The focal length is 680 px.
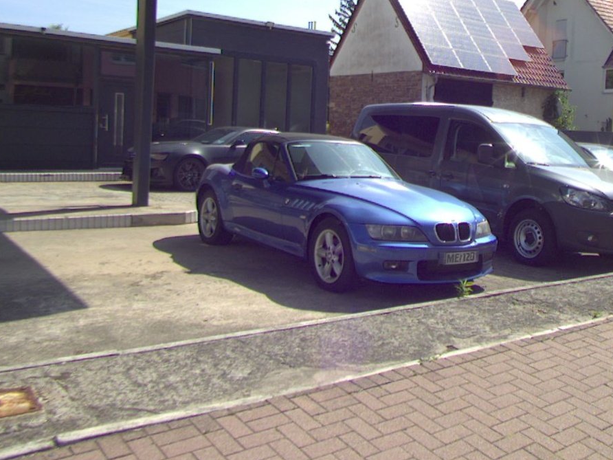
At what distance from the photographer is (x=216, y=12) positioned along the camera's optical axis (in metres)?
18.2

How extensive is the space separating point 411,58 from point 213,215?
1941 cm

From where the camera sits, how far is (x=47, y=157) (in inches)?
604

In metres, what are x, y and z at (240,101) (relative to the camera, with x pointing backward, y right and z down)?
(-19.02, -1.80, -3.45)

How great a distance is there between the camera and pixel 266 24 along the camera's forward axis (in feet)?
62.1

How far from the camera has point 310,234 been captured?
209 inches

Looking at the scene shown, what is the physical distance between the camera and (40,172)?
47.8ft

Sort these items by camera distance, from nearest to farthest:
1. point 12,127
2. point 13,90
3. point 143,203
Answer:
1. point 143,203
2. point 12,127
3. point 13,90

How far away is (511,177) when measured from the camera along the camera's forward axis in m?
6.86

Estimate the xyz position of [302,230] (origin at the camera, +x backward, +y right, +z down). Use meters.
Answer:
(-5.30, -0.02, 0.00)

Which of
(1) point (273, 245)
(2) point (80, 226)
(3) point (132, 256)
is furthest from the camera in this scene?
(2) point (80, 226)

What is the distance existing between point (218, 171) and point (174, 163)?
1290mm

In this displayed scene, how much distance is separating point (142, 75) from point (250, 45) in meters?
3.00

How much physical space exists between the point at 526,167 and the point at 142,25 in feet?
47.7

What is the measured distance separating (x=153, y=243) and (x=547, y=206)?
4.11m

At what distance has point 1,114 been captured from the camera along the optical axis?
14746 millimetres

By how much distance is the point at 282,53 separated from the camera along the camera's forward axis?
19433mm

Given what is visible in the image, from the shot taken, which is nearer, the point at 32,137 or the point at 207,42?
the point at 32,137

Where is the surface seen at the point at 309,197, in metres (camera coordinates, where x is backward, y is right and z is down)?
(-5.51, 0.03, -0.25)

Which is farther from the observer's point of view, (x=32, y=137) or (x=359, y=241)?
(x=32, y=137)

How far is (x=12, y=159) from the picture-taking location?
49.0ft

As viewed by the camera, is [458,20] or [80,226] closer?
[80,226]

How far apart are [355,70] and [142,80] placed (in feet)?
35.3
